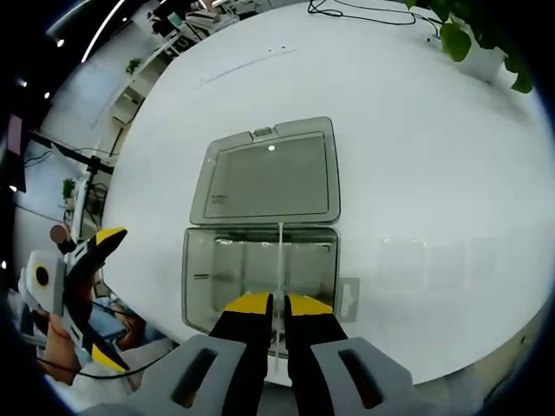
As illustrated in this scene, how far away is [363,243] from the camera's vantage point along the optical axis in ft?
0.534

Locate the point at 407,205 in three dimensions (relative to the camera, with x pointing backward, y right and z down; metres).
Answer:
(-0.153, 0.131, -0.006)

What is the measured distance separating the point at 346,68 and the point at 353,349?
34.5cm

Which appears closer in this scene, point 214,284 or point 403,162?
point 403,162

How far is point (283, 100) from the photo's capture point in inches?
9.55

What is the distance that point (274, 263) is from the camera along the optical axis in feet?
0.624

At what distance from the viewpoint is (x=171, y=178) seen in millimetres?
298

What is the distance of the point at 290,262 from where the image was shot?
0.184 metres

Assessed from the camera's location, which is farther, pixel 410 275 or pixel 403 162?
pixel 403 162

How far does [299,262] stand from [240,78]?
36.7cm

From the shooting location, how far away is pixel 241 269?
0.203 meters

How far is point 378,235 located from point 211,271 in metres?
0.199

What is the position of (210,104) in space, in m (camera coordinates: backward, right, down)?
(-0.314, -0.140, -0.223)

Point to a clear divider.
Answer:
(279,261)

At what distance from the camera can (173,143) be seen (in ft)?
1.077

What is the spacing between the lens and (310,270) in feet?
0.573

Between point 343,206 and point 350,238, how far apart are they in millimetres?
33

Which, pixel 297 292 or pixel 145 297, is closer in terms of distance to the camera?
pixel 297 292
